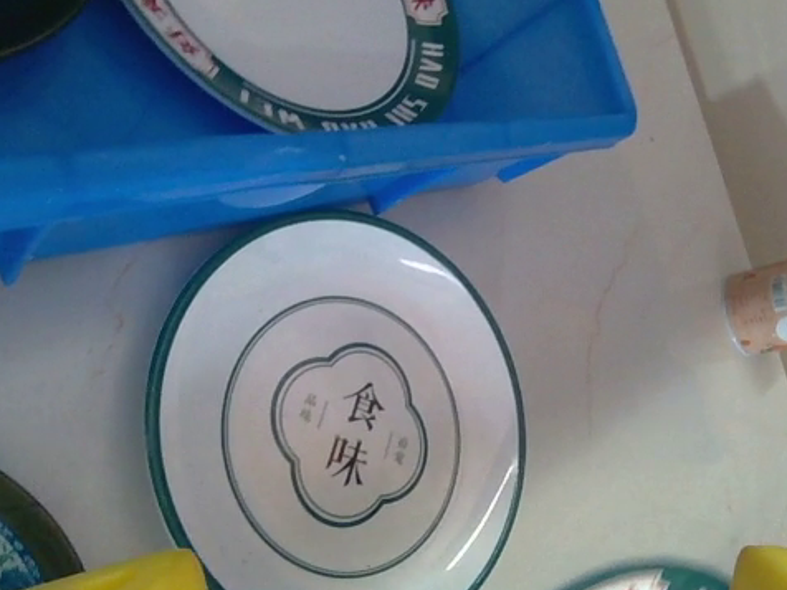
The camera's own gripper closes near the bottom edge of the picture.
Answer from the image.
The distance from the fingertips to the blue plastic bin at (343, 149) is 13.1 cm.
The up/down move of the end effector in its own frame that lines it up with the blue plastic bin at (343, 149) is 4.1 cm up.
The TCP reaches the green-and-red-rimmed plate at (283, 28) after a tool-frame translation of 8.1 cm left, 7.2 cm up and 24.8 cm forward.
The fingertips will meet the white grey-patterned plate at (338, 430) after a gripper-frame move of 5.3 cm left, 8.0 cm down and 15.9 cm forward.
